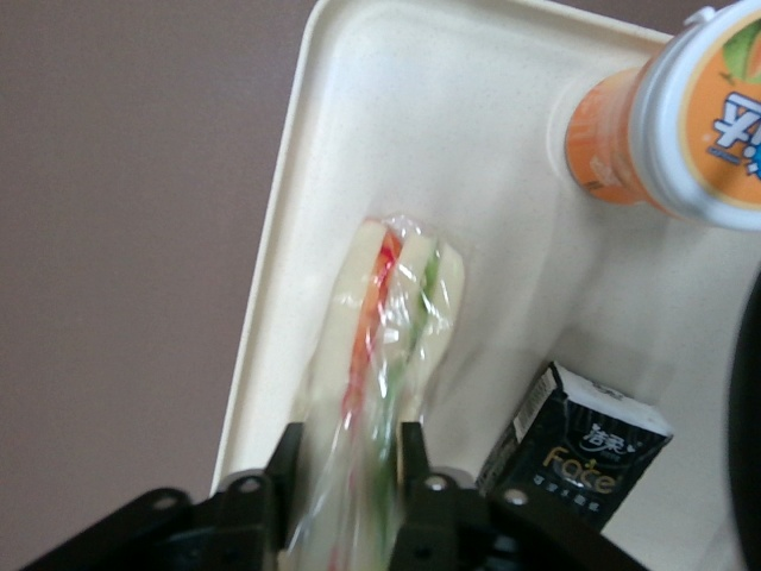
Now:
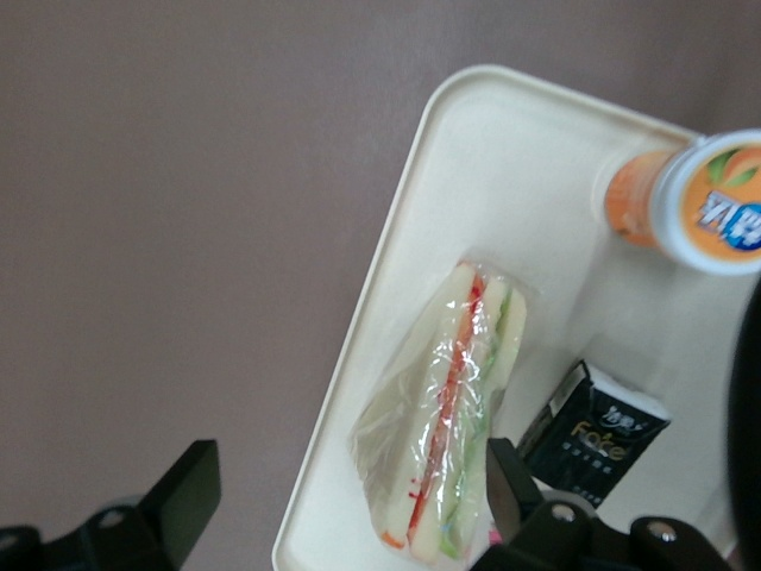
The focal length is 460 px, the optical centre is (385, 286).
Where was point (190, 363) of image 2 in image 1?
[48, 405]
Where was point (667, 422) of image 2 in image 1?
[668, 439]
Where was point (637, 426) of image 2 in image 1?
[629, 447]
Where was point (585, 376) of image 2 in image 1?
[556, 386]
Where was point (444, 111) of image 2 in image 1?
[335, 35]
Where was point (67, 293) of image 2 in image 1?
out of view
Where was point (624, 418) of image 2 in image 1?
[611, 438]
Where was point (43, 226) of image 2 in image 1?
out of view
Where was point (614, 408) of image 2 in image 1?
[597, 426]
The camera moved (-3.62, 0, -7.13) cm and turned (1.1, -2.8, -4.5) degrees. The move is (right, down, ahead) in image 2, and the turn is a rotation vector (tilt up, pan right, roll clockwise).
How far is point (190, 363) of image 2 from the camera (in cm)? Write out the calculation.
Same point in image 1: (48, 405)
Lens distortion: small
Without the rotation = (48, 405) rotated by (-1.1, 2.8, 4.5) degrees = (72, 385)
Shift in x = 72 - 190 = -118 px
Pixels from centre = 72 - 385 = -313 px
Depth = (focal length * move right - pixels from centre * move ahead) / shift = (460 * (-3.62) - (-313) * (-7.13)) / (-118) = (-1665.2 - 2231.69) / (-118) = -3896.89 / (-118) = 33.0 cm
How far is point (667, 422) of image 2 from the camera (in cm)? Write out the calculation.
Same point in image 1: (668, 439)
Lens distortion: small
Without the rotation = (668, 439) rotated by (-1.1, 2.8, 4.5) degrees = (688, 477)
Shift in y = 477 - 422 = 55 px
Pixels from centre = 477 - 286 = 191 px
Depth = (focal length * move down - pixels from centre * move ahead) / shift = (460 * 0 - 191 * (-7.13)) / 55 = (0 - (-1361.83)) / 55 = 1361.83 / 55 = 24.8 cm
